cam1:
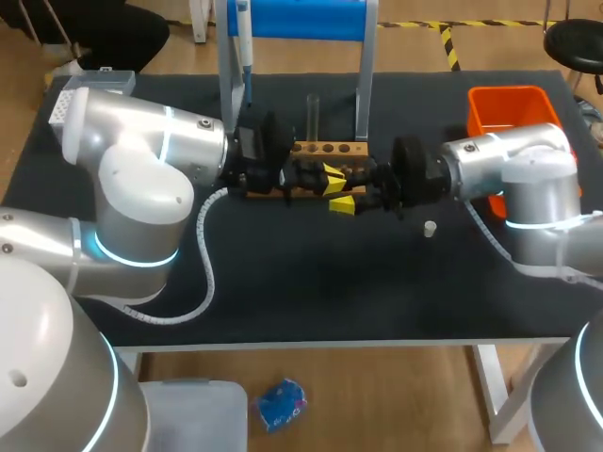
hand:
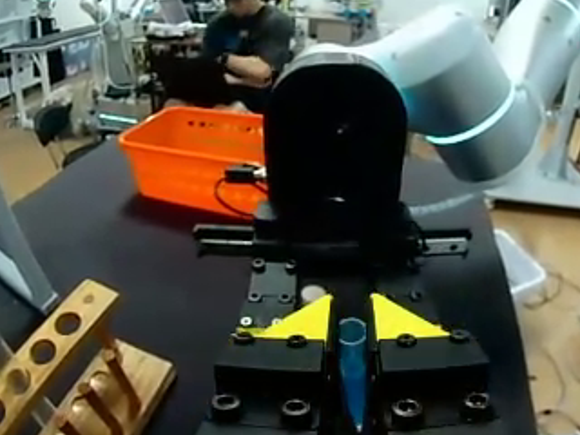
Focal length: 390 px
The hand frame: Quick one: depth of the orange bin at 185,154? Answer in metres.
0.45 meters

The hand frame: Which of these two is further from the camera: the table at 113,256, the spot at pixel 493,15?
the spot at pixel 493,15

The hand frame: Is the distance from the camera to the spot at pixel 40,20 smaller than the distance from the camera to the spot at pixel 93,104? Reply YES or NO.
NO

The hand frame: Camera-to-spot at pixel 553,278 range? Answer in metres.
1.39 meters

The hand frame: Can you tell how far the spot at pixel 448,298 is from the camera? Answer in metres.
0.37 meters

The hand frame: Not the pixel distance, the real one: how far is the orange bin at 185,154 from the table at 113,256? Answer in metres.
0.15 meters

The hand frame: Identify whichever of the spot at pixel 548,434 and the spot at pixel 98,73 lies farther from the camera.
the spot at pixel 98,73

